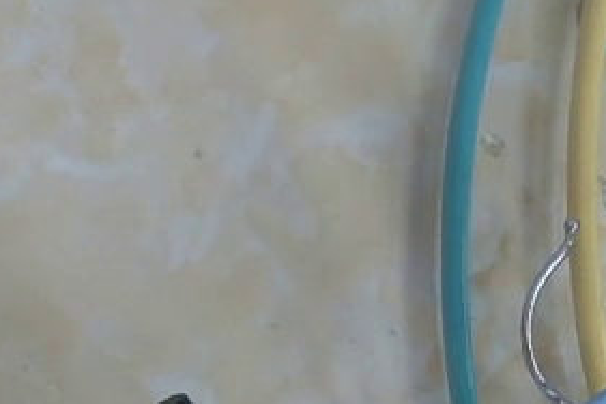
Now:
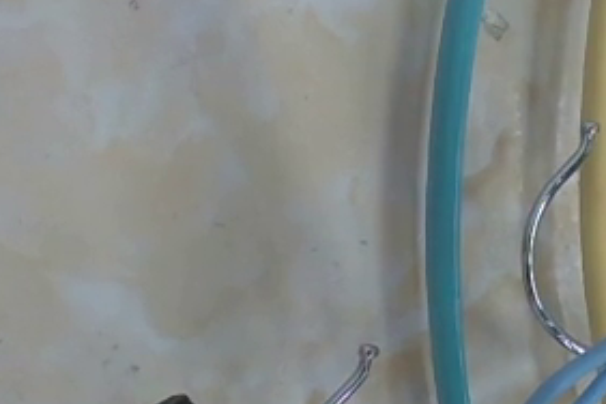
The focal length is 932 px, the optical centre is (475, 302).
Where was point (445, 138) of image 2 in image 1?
[453, 241]
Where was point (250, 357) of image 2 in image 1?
out of view
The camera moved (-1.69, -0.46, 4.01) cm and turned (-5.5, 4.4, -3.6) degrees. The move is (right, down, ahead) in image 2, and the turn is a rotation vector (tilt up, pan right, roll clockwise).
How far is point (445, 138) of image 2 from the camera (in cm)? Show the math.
Same point in image 1: (453, 241)
Lens distortion: small
With the camera's turn undone = (453, 241) rotated by (5.5, -4.4, 3.6) degrees = (387, 146)
Shift in x = 387 - 445 = -58 px
Pixels from centre = 387 - 475 = -88 px
Depth = (focal length · move right - pixels from centre · move ahead) / shift = (932 · (-1.69) - (-88) · 4.01) / (-58) = (-1575.08 - (-352.88)) / (-58) = -1222.2 / (-58) = 21.1 cm
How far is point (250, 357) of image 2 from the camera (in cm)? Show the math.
Same point in image 1: out of view, so can't triangulate
Estimated depth ≈ 21.8 cm
